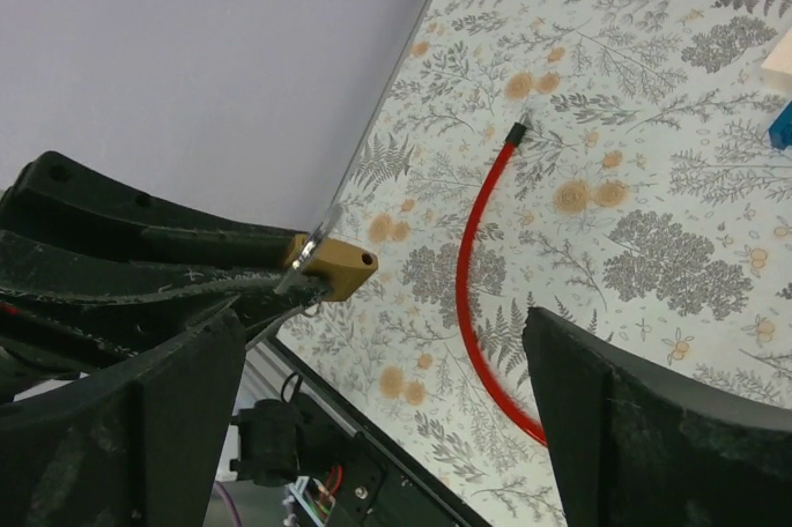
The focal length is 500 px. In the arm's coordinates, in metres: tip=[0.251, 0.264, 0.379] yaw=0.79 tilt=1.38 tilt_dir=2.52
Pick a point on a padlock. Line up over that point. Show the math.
Padlock: pixel (340, 266)
Going straight down, the gripper lands at: (692, 425)
Gap right in the picture ≈ -0.039 m
Gap up in the picture ≈ 0.034 m
Picture right, in the arm's axes = (cos(yaw), sin(yaw)) = (cos(0.79), sin(0.79)) = (0.704, 0.710)
Picture up, in the arm's axes = (-sin(yaw), cos(yaw)) = (-0.710, 0.704)
Move = gap right · picture right + gap up · picture up = -0.039 · (0.704, 0.710) + 0.034 · (-0.710, 0.704) = (-0.052, -0.004) m
Target = tip + move = (0.251, 0.264) + (-0.052, -0.004) = (0.199, 0.260) m
Length of the move = √((-0.052)² + (-0.004)²) = 0.052 m
Lined up to begin with (within 0.02 m)? 0.052 ≥ 0.02, so no
